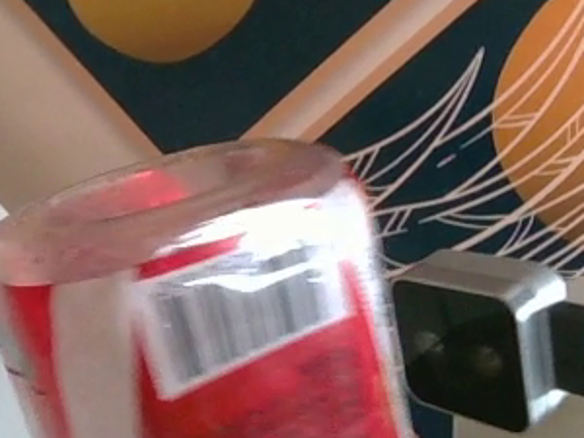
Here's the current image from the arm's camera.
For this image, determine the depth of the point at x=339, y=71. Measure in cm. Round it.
61
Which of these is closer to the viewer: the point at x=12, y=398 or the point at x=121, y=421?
point at x=121, y=421
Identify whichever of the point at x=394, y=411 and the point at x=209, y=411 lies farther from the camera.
point at x=394, y=411
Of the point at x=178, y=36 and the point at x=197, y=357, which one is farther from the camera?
point at x=178, y=36
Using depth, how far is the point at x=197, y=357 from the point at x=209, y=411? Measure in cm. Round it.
1
